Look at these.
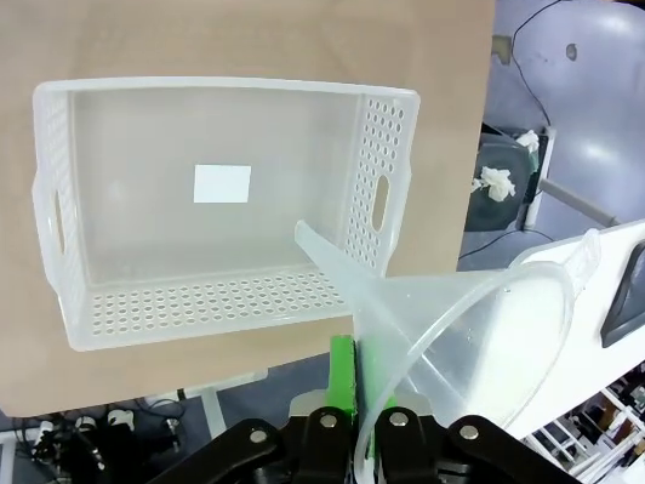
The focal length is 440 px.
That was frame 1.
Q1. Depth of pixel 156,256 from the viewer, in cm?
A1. Approximately 39.3 cm

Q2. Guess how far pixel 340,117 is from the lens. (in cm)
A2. Approximately 40.3 cm

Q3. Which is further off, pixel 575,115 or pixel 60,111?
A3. Pixel 575,115

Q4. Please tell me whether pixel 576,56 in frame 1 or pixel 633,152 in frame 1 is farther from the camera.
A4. Pixel 633,152 in frame 1

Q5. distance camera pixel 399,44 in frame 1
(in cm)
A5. Approximately 39.0 cm

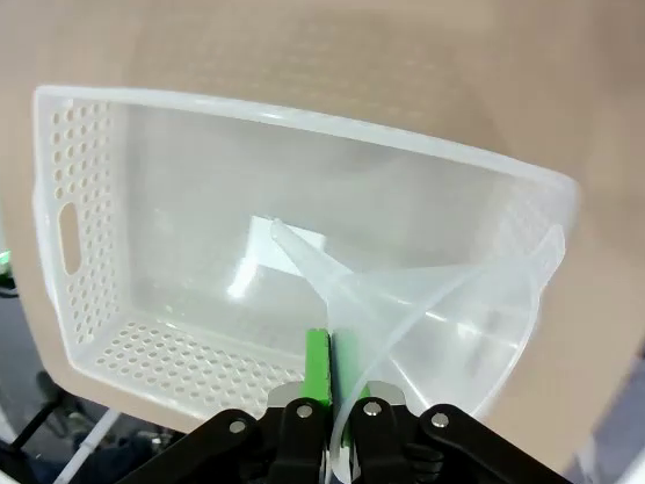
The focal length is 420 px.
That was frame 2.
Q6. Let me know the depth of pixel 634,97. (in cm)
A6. Approximately 19.5 cm

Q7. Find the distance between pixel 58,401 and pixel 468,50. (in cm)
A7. Approximately 241.6 cm

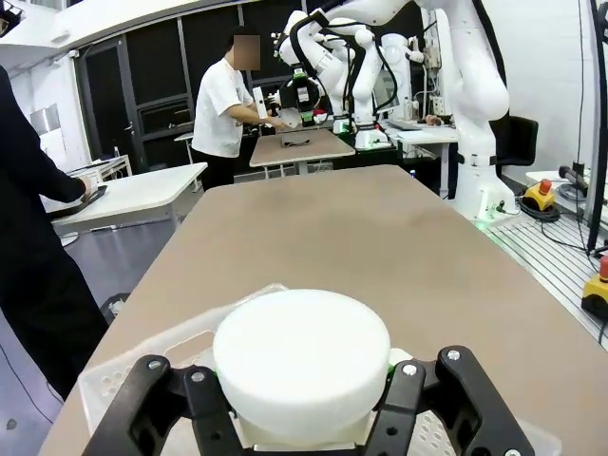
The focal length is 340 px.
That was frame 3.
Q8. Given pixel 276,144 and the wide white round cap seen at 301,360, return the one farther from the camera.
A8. Pixel 276,144

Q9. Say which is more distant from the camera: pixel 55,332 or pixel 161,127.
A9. Pixel 161,127

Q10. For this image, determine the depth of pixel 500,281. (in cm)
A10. Approximately 40.3 cm

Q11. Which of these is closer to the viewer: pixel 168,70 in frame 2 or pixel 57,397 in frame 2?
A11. Pixel 168,70 in frame 2

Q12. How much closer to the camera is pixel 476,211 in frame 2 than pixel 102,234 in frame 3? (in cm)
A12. 328.0 cm

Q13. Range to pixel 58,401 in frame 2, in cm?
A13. Approximately 182.7 cm

